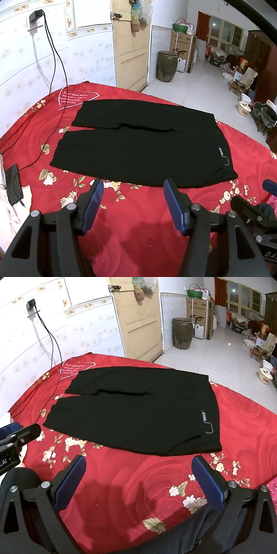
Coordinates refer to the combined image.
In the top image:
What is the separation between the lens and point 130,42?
1042mm

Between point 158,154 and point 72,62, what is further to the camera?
point 72,62

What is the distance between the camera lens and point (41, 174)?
0.325m

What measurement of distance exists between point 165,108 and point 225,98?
7.099 feet

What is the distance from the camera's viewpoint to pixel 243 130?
141.4cm

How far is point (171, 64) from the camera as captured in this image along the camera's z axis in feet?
5.751

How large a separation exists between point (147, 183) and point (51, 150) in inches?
13.30

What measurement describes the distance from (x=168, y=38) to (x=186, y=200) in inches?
110.72

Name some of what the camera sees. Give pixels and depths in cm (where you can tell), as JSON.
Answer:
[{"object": "brown jar", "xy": [165, 66], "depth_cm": 177.9}, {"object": "black phone", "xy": [14, 184]}, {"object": "red flowered bedspread", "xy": [134, 213], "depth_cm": 28.5}, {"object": "charging cable", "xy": [50, 89]}, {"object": "open door", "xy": [132, 49], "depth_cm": 113.7}, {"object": "small white logo", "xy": [222, 154], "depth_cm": 38.6}]

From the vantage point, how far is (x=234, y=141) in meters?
0.457

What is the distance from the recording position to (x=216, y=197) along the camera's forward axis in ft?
1.010

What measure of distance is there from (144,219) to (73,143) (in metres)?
0.324

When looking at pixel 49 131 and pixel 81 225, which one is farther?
pixel 49 131

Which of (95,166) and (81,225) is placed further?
(95,166)

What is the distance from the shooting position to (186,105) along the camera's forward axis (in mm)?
1627

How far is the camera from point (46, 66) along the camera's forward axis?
45.2 cm

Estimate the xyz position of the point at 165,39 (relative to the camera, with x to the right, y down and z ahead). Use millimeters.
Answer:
(495, -1783, 1826)

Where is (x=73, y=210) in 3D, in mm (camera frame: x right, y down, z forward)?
(-42, 46, 69)
